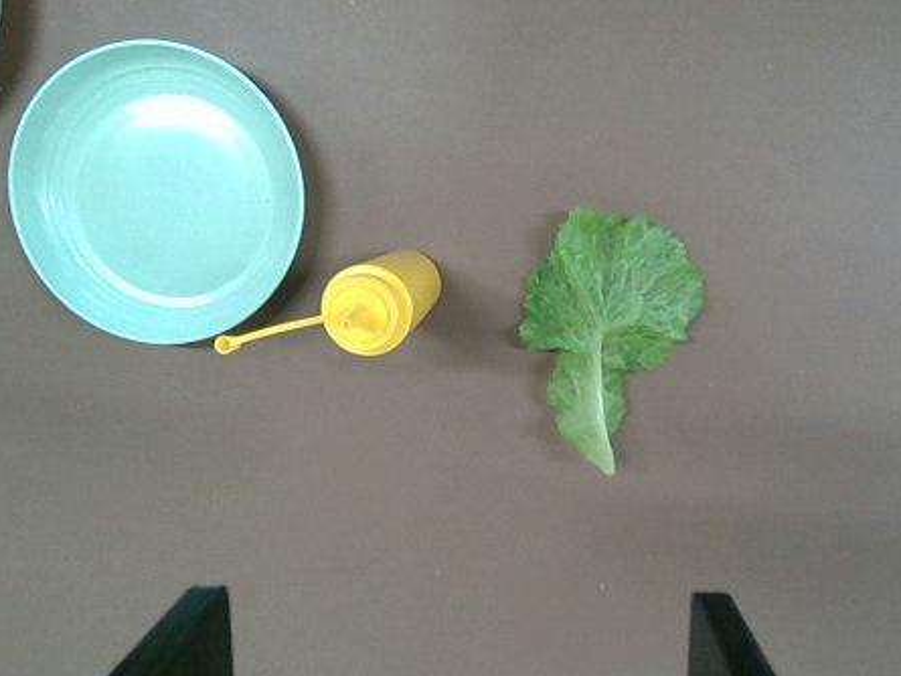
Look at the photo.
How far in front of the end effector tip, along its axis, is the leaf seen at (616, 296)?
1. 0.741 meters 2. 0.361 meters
2.
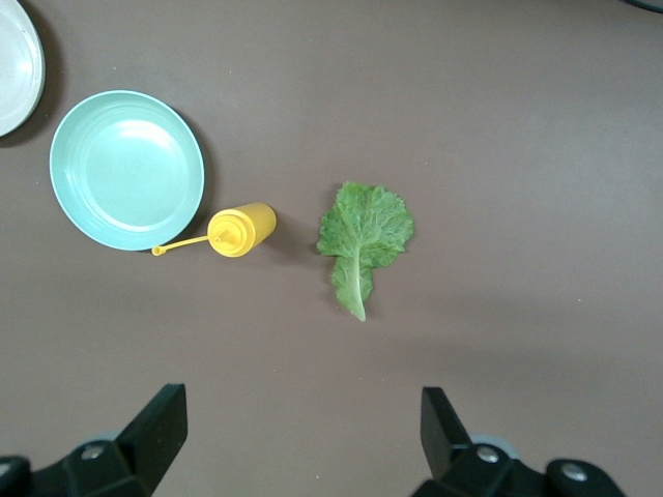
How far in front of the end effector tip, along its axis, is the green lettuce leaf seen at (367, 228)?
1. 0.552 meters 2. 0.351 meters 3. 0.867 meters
2.
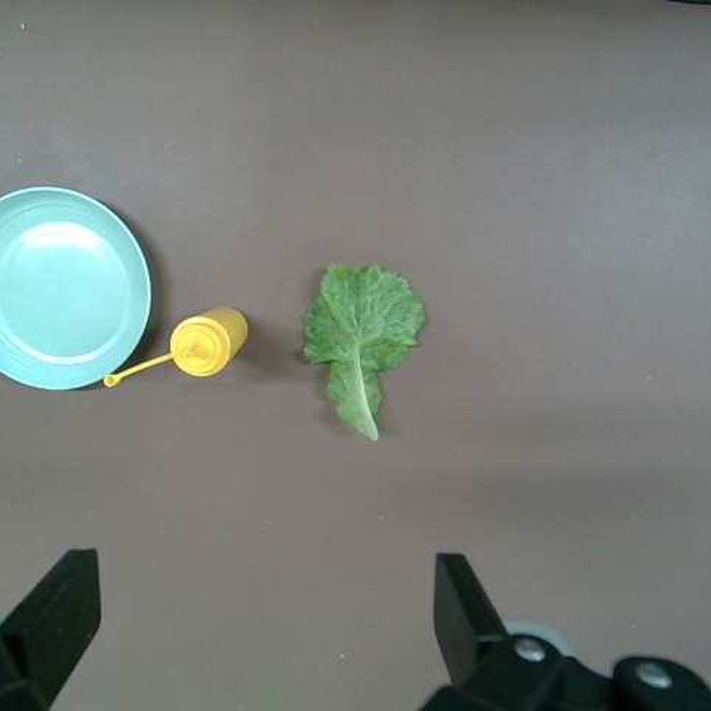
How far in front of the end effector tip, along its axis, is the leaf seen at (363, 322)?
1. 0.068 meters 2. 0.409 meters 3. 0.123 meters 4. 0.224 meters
2.
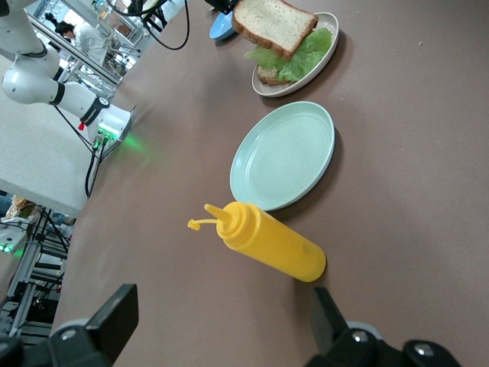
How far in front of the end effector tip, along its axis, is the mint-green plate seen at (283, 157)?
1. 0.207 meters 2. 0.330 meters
2.
